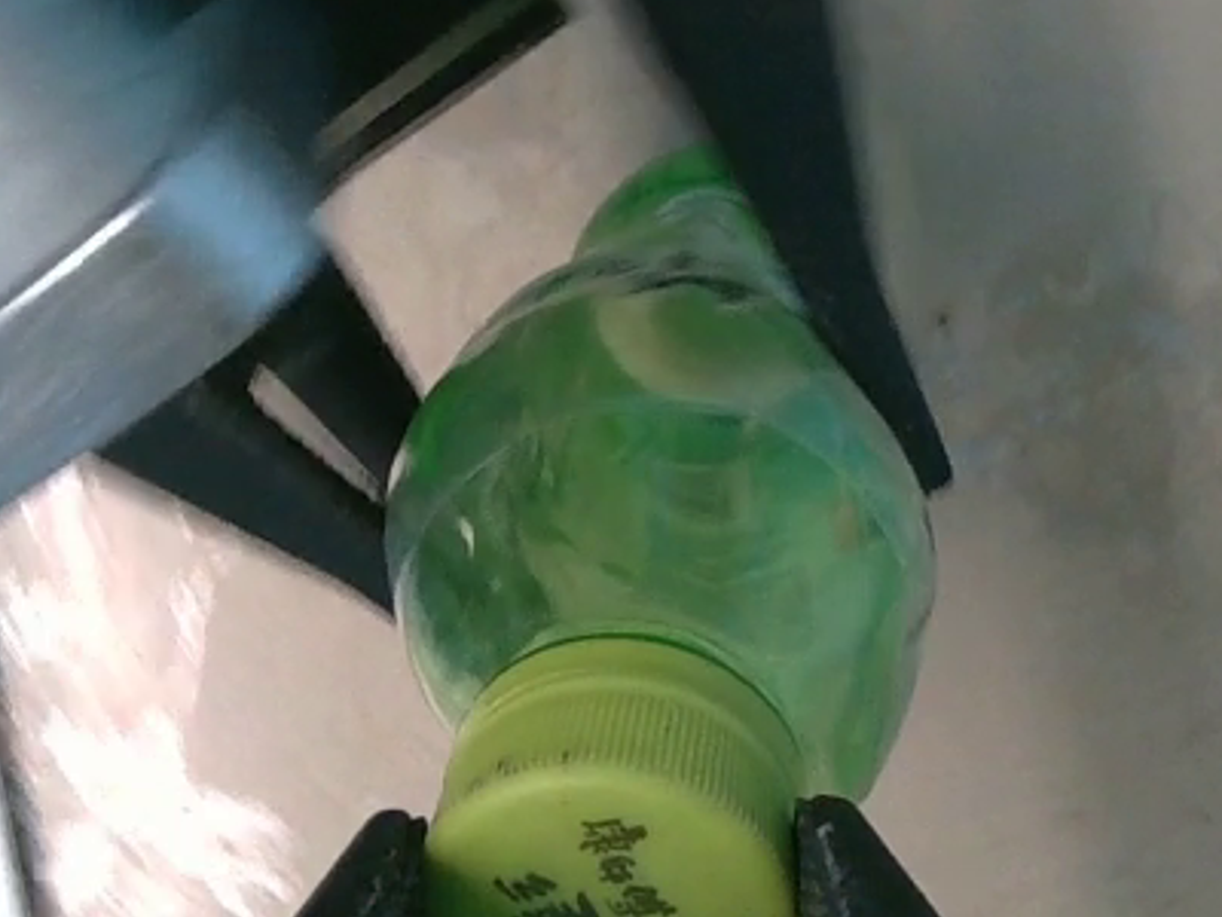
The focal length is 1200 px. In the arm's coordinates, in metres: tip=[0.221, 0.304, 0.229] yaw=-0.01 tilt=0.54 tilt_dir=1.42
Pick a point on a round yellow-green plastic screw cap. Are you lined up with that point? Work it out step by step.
Round yellow-green plastic screw cap: at (612, 878)
Spot straight below the gripper: (552, 621)
Gap right in the picture ≈ -0.001 m
Gap up in the picture ≈ 0.004 m
Picture right, in the arm's axes = (cos(yaw), sin(yaw)) = (cos(-0.01), sin(-0.01)) = (1.000, -0.010)
Picture up, in the arm's axes = (-sin(yaw), cos(yaw)) = (0.010, 1.000)
Move = gap right × picture right + gap up × picture up = -0.001 × (1.000, -0.010) + 0.004 × (0.010, 1.000) = (-0.001, 0.004) m
New position = tip + move = (0.221, 0.304) + (-0.001, 0.004) = (0.220, 0.308) m
Distance to move = √((-0.001)² + 0.004²) = 0.004 m
Lined up (within 0.02 m)? 0.004 < 0.02, so yes
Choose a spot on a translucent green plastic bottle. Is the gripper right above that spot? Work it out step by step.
Translucent green plastic bottle: at (673, 573)
Spot straight below the gripper: (552, 621)
Gap right in the picture ≈ 0.007 m
Gap up in the picture ≈ 0.023 m
Picture right, in the arm's axes = (cos(yaw), sin(yaw)) = (cos(-0.01), sin(-0.01)) = (1.000, -0.010)
Picture up, in the arm's axes = (-sin(yaw), cos(yaw)) = (0.010, 1.000)
Move = gap right × picture right + gap up × picture up = 0.007 × (1.000, -0.010) + 0.023 × (0.010, 1.000) = (0.007, 0.023) m
New position = tip + move = (0.221, 0.304) + (0.007, 0.023) = (0.228, 0.327) m
Distance to move = √(0.007² + 0.023²) = 0.024 m
Lined up (within 0.02 m)? 0.024 ≥ 0.02, so no
